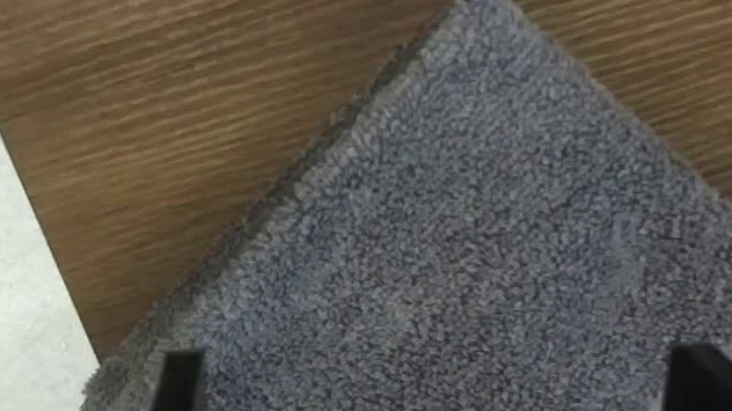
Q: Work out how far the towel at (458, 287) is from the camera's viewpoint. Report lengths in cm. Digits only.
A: 24
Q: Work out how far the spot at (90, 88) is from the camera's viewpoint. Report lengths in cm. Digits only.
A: 24
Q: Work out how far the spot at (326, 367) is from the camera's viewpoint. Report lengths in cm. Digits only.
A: 24
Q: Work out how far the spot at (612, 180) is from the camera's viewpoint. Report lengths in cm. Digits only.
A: 24
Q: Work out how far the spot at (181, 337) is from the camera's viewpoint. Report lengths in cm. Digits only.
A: 24
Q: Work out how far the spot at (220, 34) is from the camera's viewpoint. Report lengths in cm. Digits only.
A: 24
